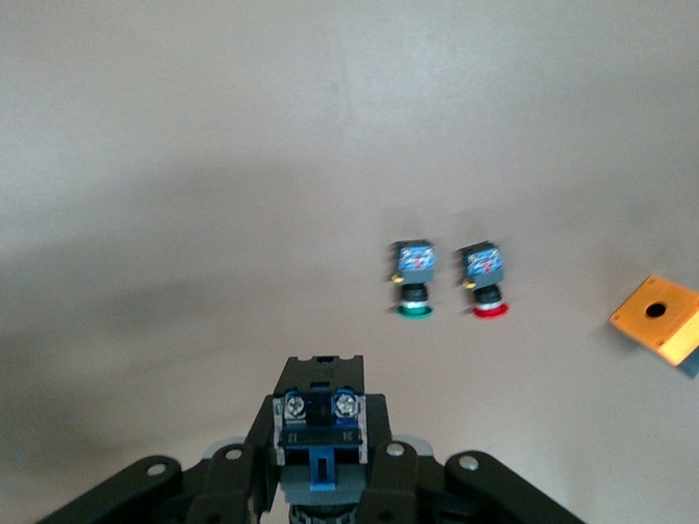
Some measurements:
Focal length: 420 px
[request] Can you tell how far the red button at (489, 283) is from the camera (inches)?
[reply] Looks like 17.4 inches.
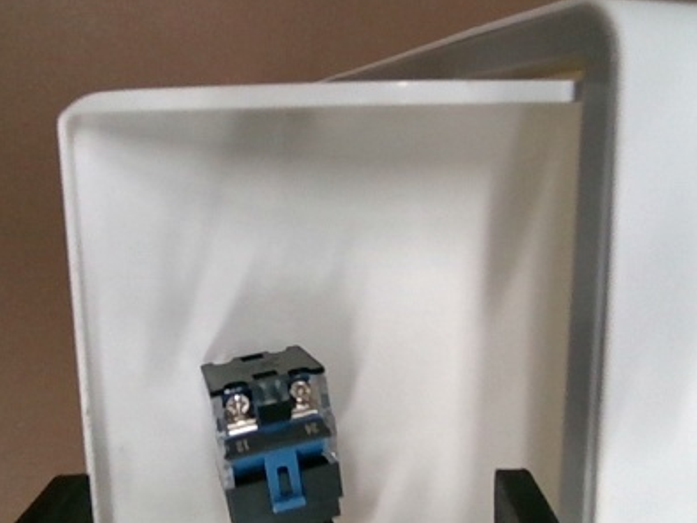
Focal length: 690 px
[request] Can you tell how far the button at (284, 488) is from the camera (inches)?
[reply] Looks like 6.8 inches.
